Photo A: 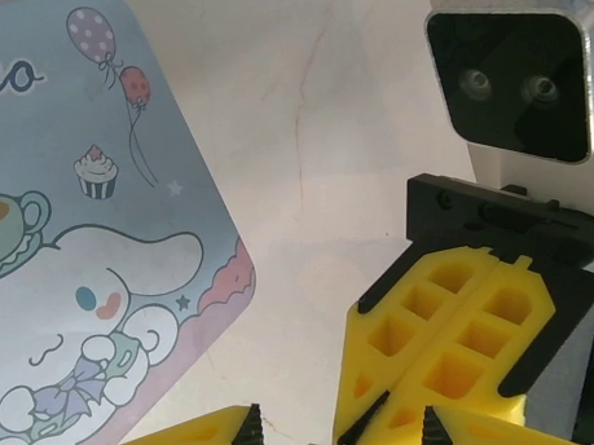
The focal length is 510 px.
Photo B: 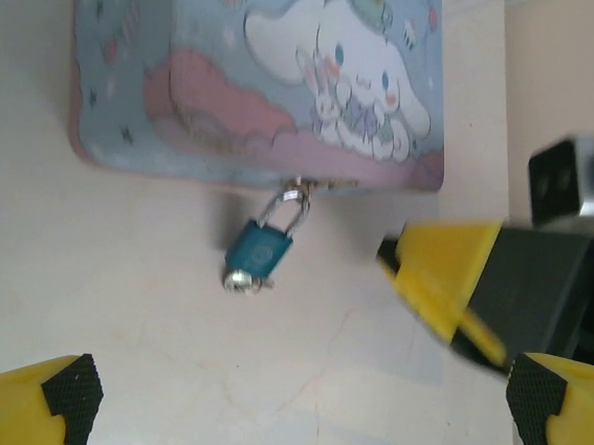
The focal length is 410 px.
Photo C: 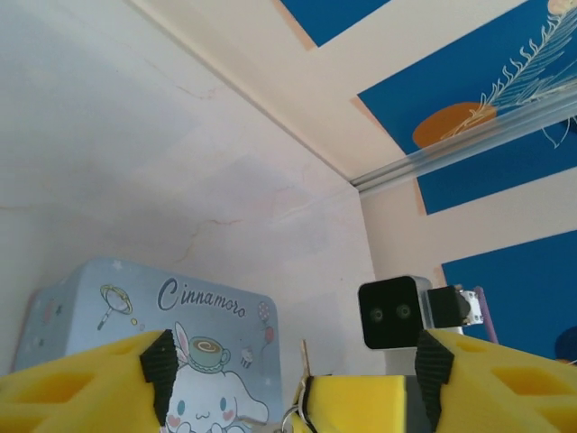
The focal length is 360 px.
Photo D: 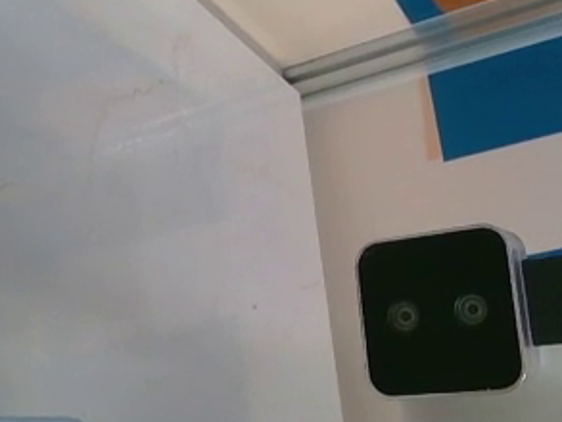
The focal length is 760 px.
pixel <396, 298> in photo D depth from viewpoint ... 0.196 metres
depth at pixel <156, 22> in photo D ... 0.539 metres
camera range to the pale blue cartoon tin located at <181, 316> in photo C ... 0.235 metres
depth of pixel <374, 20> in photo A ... 0.452 metres
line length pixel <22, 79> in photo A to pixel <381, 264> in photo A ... 0.336 metres
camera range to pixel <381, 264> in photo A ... 0.440 metres
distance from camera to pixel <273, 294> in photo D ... 0.613 metres
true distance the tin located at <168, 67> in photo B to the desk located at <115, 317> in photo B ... 0.107 metres
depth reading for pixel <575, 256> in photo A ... 0.123 metres
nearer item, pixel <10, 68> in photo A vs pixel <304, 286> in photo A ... Pixel <10, 68> in photo A
